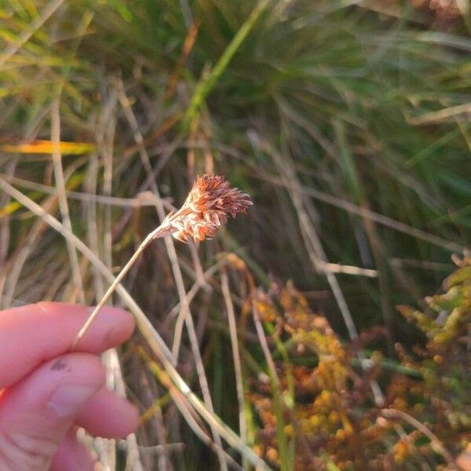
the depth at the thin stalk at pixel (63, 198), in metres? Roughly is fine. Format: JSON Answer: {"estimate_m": 0.40}
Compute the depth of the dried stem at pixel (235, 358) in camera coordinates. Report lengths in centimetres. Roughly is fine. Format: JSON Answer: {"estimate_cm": 38}
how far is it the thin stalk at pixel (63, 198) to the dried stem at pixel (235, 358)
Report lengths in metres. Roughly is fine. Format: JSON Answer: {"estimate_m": 0.11}
